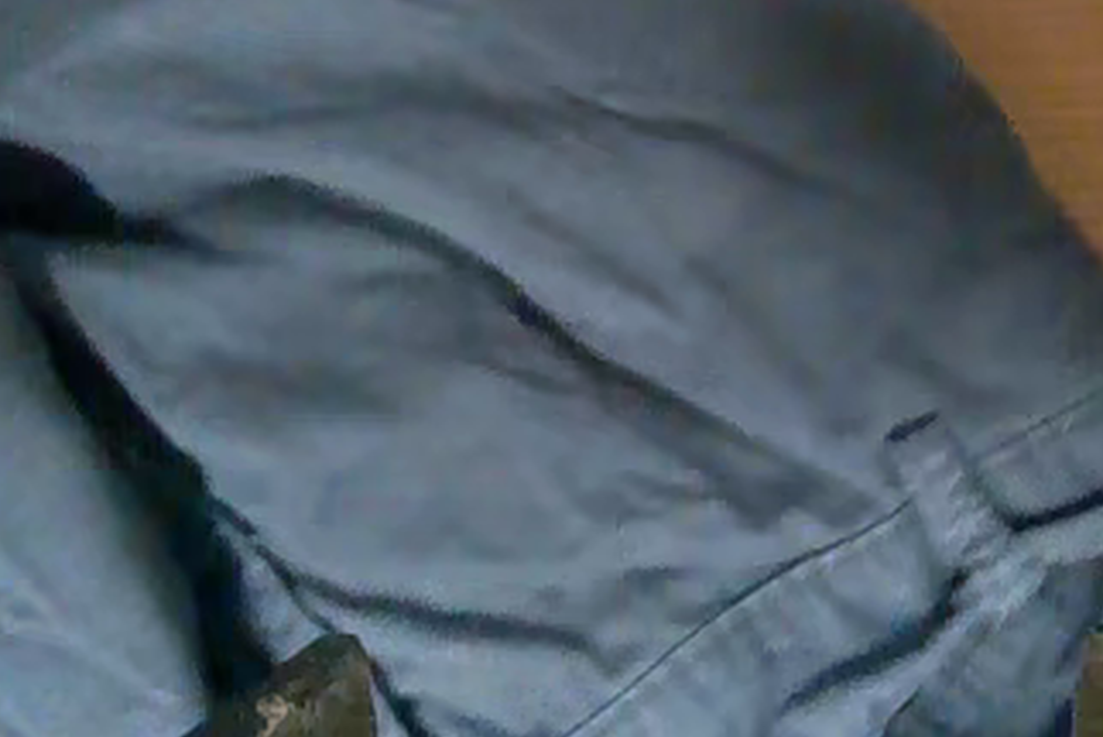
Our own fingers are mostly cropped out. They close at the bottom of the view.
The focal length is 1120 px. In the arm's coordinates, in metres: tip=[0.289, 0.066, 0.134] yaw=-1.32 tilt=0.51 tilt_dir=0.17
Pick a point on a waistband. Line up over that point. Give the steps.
Waistband: pixel (933, 557)
Spot straight below the gripper: (688, 530)
Error right in the image ~ 0.049 m
Error up in the image ~ -0.004 m
Image right, in the arm's axes = (cos(yaw), sin(yaw)) = (cos(-1.32), sin(-1.32)) = (0.248, -0.969)
Image up, in the arm's axes = (-sin(yaw), cos(yaw)) = (0.969, 0.248)
Move = error right * image right + error up * image up = 0.049 * (0.248, -0.969) + (-0.004) * (0.969, 0.248) = (0.008, -0.048) m
Goal = tip + move = (0.289, 0.066) + (0.008, -0.048) = (0.297, 0.018) m
Length of the move = sqrt(0.008**2 + (-0.048)**2) = 0.049 m
Lined up before the move (within 0.02 m)? 0.049 >= 0.02, so no
